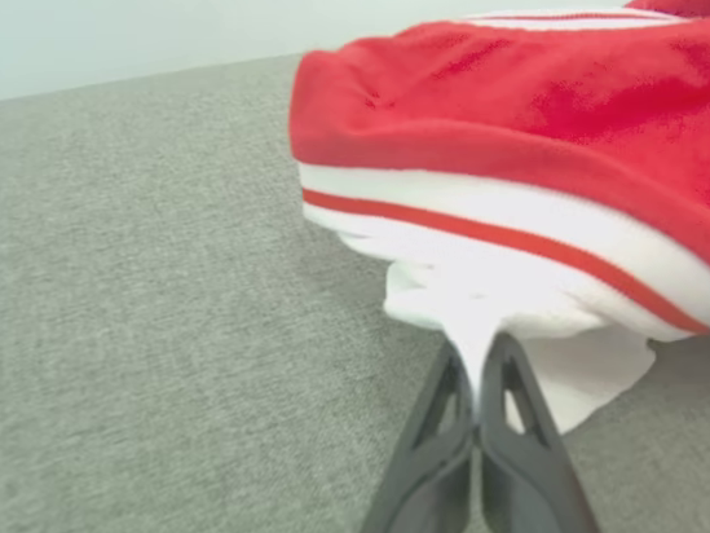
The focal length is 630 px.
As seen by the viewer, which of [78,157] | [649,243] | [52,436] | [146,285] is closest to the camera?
[649,243]

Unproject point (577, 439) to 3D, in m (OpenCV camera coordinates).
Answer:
(0.050, 0.039, 0.131)

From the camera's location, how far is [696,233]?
0.367 ft

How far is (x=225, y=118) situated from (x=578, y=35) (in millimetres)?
141

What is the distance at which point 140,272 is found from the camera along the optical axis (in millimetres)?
175

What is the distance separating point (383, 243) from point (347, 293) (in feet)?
0.116

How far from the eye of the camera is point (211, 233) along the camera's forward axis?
0.613 feet

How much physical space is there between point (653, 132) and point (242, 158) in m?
0.133

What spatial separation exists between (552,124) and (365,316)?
6.4 cm

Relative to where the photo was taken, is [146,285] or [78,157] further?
[78,157]

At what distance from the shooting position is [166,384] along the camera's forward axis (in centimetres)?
14.5

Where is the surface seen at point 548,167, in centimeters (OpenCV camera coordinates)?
(3.8, -1.9, 12.0)

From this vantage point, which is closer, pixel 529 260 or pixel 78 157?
pixel 529 260

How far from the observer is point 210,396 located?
0.142 meters

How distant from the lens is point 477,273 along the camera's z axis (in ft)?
0.394

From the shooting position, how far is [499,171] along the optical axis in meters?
0.124

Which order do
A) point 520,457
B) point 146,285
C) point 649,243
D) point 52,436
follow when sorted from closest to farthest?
point 520,457, point 649,243, point 52,436, point 146,285

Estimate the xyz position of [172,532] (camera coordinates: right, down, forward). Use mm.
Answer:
(-34, 50, 119)

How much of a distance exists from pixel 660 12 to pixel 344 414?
0.439ft

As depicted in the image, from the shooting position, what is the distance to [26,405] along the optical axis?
5.59 inches

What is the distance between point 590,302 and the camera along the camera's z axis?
0.114 meters

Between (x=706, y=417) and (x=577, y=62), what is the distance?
0.088 m

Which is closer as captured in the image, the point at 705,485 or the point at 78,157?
the point at 705,485
